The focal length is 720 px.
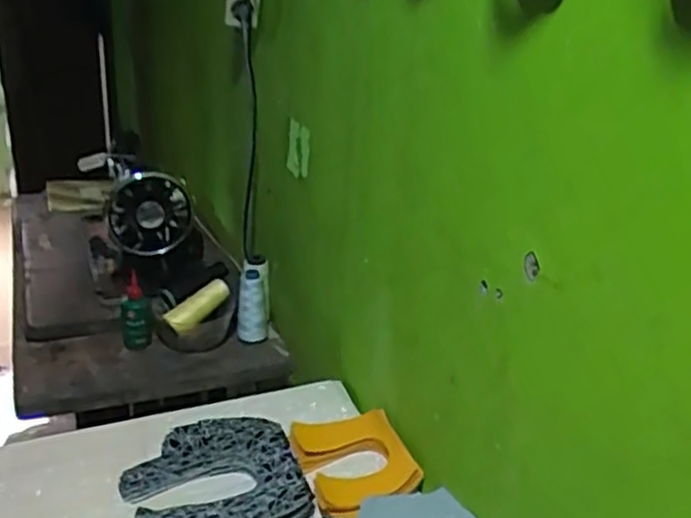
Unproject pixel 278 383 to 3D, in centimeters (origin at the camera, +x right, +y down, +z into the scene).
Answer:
(-9.8, 18.3, 105.9)

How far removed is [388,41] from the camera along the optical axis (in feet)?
2.424

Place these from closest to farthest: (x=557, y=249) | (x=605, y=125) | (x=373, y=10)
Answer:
(x=605, y=125) < (x=557, y=249) < (x=373, y=10)

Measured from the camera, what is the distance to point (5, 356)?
7.696ft

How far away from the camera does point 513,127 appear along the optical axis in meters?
0.588

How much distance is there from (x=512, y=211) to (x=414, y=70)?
0.632ft

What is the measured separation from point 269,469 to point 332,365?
242mm

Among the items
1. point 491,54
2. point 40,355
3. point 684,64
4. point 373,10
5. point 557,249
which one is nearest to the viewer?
point 684,64

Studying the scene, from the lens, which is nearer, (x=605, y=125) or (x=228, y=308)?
(x=605, y=125)

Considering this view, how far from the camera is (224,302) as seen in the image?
1.083 metres

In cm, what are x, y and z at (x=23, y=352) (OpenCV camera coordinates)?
(-47.7, 13.9, 106.4)

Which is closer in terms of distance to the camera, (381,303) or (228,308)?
(381,303)

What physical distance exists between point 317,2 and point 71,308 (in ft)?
2.093

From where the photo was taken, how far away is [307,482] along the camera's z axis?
78.8 centimetres

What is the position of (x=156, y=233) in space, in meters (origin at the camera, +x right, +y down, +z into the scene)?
(-0.296, -0.040, 1.128)

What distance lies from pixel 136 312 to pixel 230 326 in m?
0.141

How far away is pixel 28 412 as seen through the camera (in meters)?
0.946

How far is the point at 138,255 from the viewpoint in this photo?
114.7 cm

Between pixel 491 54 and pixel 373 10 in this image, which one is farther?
pixel 373 10

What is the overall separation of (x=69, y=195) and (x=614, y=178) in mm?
1349

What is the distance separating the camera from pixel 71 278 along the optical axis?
1252mm

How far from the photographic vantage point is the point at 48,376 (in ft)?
3.358

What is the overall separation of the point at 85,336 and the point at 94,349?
1.22 inches
